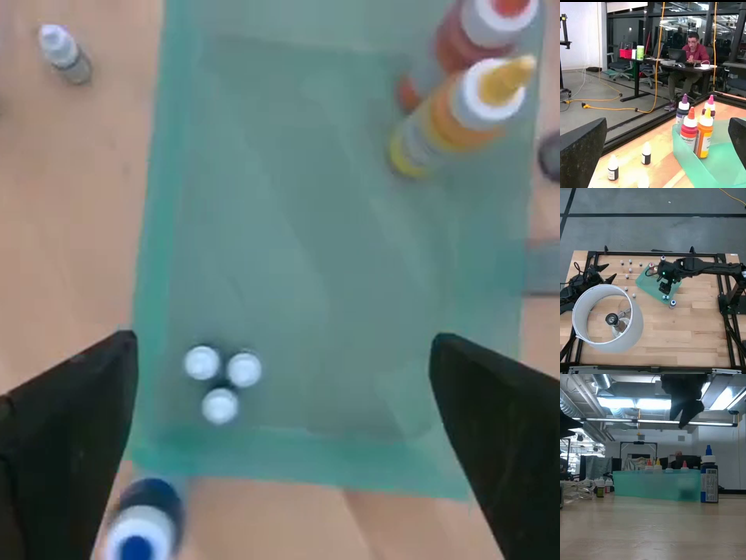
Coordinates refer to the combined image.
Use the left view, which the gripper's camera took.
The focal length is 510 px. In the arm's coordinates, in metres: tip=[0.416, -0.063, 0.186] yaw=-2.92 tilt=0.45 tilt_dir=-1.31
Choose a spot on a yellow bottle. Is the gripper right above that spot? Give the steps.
Yellow bottle: pixel (465, 86)
Spot straight below the gripper: (268, 341)
Gap right in the picture ≈ 0.085 m
Gap up in the picture ≈ 0.114 m
Picture right, in the arm's axes = (cos(yaw), sin(yaw)) = (cos(-2.92), sin(-2.92)) = (-0.976, -0.220)
Picture up, in the arm's axes = (-sin(yaw), cos(yaw)) = (0.220, -0.976)
Move = gap right × picture right + gap up × picture up = 0.085 × (-0.976, -0.220) + 0.114 × (0.220, -0.976) = (-0.058, -0.130) m
Goal = tip + move = (0.416, -0.063) + (-0.058, -0.130) = (0.358, -0.193) m
Distance to move = √((-0.058)² + (-0.130)²) = 0.142 m
Lined up (within 0.02 m)? 0.142 ≥ 0.02, so no
